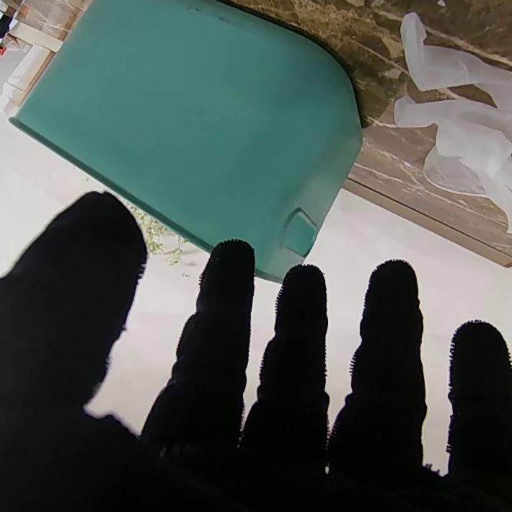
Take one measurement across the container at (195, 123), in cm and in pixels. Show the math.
Real size ~ 14.4 cm
Edge pixels: (142, 211), (269, 20)
Size in the image = sqrt((269 - 142)**2 + (211 - 20)**2) = 229 px
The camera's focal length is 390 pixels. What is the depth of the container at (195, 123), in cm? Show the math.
Distance from the camera = focal length * real size / size in the image = 390 * 14.4 / 229 = 24.5 cm
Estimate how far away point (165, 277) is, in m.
0.686
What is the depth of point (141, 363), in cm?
66.4
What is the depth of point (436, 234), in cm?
54.6
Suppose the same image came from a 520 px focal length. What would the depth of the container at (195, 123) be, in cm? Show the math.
Distance from the camera = focal length * real size / size in the image = 520 * 14.4 / 229 = 32.7 cm
